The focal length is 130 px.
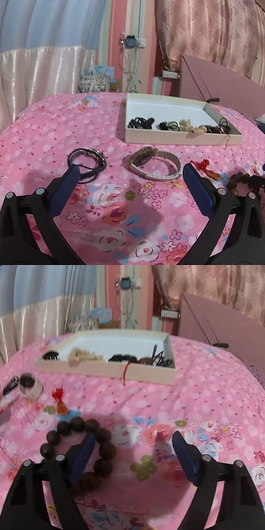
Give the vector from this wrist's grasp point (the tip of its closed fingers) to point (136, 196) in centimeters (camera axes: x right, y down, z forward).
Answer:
(0.8, 5.3, 2.2)

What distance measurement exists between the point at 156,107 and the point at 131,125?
190 mm

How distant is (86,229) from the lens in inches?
4.15

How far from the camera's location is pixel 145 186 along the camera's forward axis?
167 millimetres

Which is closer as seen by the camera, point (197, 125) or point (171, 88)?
point (197, 125)

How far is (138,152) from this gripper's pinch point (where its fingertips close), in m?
0.052

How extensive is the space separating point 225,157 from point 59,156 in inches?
13.55

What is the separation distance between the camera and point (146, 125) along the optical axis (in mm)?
261

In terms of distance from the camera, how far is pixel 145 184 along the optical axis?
6.75 inches

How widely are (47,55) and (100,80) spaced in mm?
403

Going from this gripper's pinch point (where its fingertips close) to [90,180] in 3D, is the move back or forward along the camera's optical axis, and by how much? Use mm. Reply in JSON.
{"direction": "forward", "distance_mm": 36}

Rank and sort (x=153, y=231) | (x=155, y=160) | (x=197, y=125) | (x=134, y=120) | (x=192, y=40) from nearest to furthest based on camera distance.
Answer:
(x=153, y=231), (x=155, y=160), (x=134, y=120), (x=197, y=125), (x=192, y=40)

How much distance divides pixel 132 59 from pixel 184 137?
1015 mm

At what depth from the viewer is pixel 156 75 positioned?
108.5cm

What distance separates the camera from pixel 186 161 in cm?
21.6

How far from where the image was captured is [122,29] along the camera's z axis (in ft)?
2.750

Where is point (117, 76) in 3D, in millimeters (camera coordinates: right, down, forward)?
(-136, -514, 1088)

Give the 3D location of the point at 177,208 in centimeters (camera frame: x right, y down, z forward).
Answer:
(6.0, 10.0, 13.7)

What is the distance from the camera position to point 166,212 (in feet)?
0.438

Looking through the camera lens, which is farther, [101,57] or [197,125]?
[101,57]

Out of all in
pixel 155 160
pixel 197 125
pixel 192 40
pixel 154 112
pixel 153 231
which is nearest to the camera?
pixel 153 231

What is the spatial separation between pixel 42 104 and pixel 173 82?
43.39 inches

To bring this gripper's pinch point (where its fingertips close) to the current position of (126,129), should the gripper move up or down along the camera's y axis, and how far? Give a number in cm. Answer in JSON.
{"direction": "up", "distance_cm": 3.8}

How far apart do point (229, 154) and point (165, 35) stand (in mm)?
1047

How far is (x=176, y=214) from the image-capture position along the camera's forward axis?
13.0 centimetres

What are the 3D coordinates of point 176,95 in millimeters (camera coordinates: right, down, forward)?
(426, -354, 1136)
